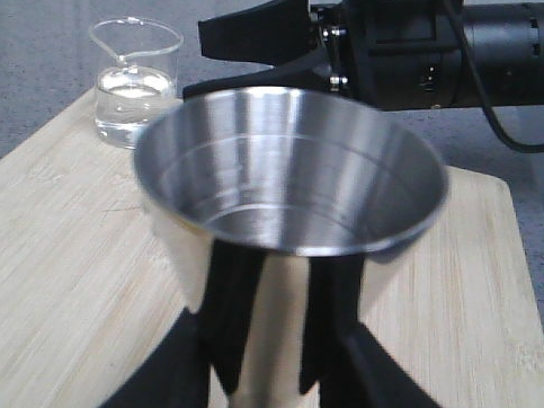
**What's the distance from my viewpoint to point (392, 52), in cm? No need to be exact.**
I'd say 28 cm.

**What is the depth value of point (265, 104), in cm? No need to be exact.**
Maybe 11 cm.

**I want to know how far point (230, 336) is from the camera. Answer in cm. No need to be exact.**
Its depth is about 9 cm.

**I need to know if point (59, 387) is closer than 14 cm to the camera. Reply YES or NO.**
NO

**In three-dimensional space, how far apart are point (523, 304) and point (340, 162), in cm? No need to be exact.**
They're about 20 cm apart.

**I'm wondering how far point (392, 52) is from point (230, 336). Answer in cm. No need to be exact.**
Just about 23 cm.

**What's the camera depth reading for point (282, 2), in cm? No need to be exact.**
Approximately 33 cm.

